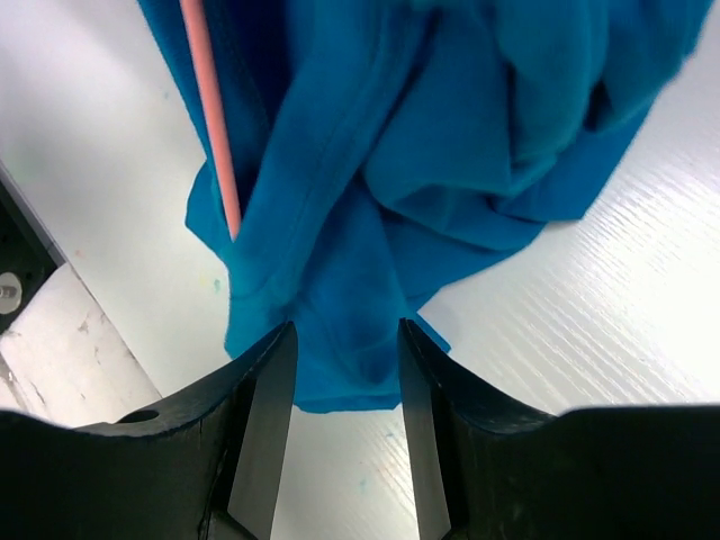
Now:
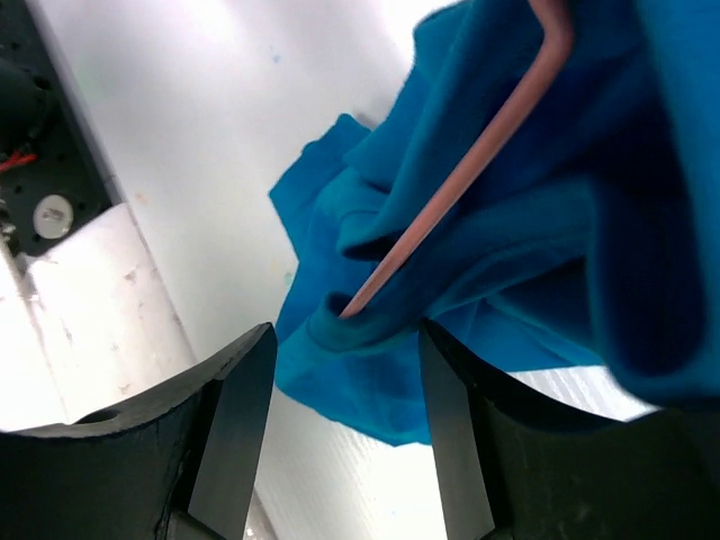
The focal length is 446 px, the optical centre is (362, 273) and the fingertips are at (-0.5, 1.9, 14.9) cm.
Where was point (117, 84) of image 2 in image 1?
[44, 161]
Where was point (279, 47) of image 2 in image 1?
[167, 85]
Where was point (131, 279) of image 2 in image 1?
[84, 329]
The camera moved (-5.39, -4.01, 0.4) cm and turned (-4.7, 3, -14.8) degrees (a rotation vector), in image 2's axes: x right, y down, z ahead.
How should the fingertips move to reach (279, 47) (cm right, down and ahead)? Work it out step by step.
Match in image 1: (167, 85)
Lens distortion: small
Without the rotation = (167, 85) rotated by (4.7, -3, 14.8) degrees = (193, -15)
Shift in x = 193 - 279 = -86 px
Pixels from centre = 193 - 362 = -169 px
Depth = (focal length × move right - pixels from centre × move ahead) / shift = (446 × (-5.39) - (-169) × 0.4) / (-86) = (-2403.94 - (-67.6)) / (-86) = -2336.34 / (-86) = 27.2 cm
Right of the camera = (x - centre x) × depth / focal length = (279 - 362) × 27.2 / 446 = -5.1 cm
Down from the camera = (y - centre y) × depth / focal length = (47 - 273) × 27.2 / 446 = -13.8 cm
From the fingertips = (right, down, depth) - fingertips = (-5.1, -13.8, 27.2) - (-0.5, 1.9, 14.9) = (-4.6, -15.7, 12.3) cm
Is that point where the fingertips would close? no
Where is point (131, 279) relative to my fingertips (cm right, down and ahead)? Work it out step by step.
Match in image 1: (84, 329)
Lens distortion: small
Without the rotation = (84, 329) rotated by (4.7, -3, 14.8) degrees = (50, 216)
Shift in x = 50 - 131 = -81 px
Pixels from centre = 50 - 362 = -312 px
Depth = (focal length × move right - pixels from centre × move ahead) / shift = (446 × (-5.39) - (-312) × 0.4) / (-81) = (-2403.94 - (-124.8)) / (-81) = -2279.14 / (-81) = 28.1 cm
Right of the camera = (x - centre x) × depth / focal length = (131 - 362) × 28.1 / 446 = -14.6 cm
Down from the camera = (y - centre y) × depth / focal length = (279 - 273) × 28.1 / 446 = 0.4 cm
From the fingertips = (right, down, depth) - fingertips = (-14.6, 0.4, 28.1) - (-0.5, 1.9, 14.9) = (-14.1, -1.5, 13.2) cm
Is that point where the fingertips would close? no
